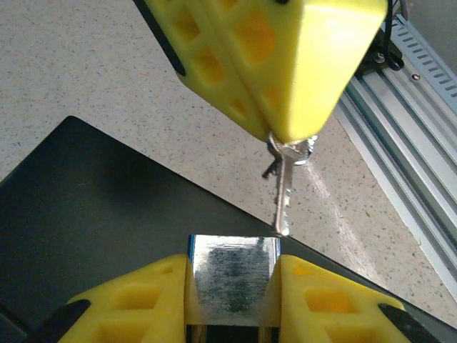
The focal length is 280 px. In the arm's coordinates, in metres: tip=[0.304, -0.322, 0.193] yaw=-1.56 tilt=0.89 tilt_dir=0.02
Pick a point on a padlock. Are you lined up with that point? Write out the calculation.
Padlock: pixel (235, 266)
Where the gripper would land if lowered vertically: (232, 273)
Offset right in the picture ~ 0.001 m
Offset up in the picture ~ 0.001 m
Picture right, in the arm's axes = (cos(yaw), sin(yaw)) = (cos(-1.56), sin(-1.56)) = (0.011, -1.000)
Picture up, in the arm's axes = (-sin(yaw), cos(yaw)) = (1.000, 0.011)
Move = offset right * picture right + offset up * picture up = 0.001 * (0.011, -1.000) + 0.001 * (1.000, 0.011) = (0.001, -0.001) m
Goal = tip + move = (0.304, -0.322) + (0.001, -0.001) = (0.305, -0.323) m
Distance to move = sqrt(0.001**2 + (-0.001)**2) = 0.001 m
Lined up (within 0.02 m)? 0.001 < 0.02, so yes
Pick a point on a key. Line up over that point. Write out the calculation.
Key: pixel (283, 194)
Where the gripper would land if lowered vertically: (232, 273)
Offset right in the picture ~ 0.013 m
Offset up in the picture ~ 0.018 m
Picture right, in the arm's axes = (cos(yaw), sin(yaw)) = (cos(-1.56), sin(-1.56)) = (0.011, -1.000)
Picture up, in the arm's axes = (-sin(yaw), cos(yaw)) = (1.000, 0.011)
Move = offset right * picture right + offset up * picture up = 0.013 * (0.011, -1.000) + 0.018 * (1.000, 0.011) = (0.018, -0.013) m
Goal = tip + move = (0.304, -0.322) + (0.018, -0.013) = (0.322, -0.335) m
Distance to move = sqrt(0.018**2 + (-0.013)**2) = 0.022 m
Lined up before moving (within 0.02 m)? 0.022 >= 0.02, so no
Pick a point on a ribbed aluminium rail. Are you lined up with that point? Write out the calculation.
Ribbed aluminium rail: pixel (414, 164)
Where the gripper would land if lowered vertically: (232, 273)
Offset right in the picture ~ 0.200 m
Offset up in the picture ~ 0.128 m
Picture right, in the arm's axes = (cos(yaw), sin(yaw)) = (cos(-1.56), sin(-1.56)) = (0.011, -1.000)
Picture up, in the arm's axes = (-sin(yaw), cos(yaw)) = (1.000, 0.011)
Move = offset right * picture right + offset up * picture up = 0.200 * (0.011, -1.000) + 0.128 * (1.000, 0.011) = (0.130, -0.199) m
Goal = tip + move = (0.304, -0.322) + (0.130, -0.199) = (0.434, -0.521) m
Distance to move = sqrt(0.130**2 + (-0.199)**2) = 0.238 m
Lined up (within 0.02 m)? 0.238 >= 0.02, so no
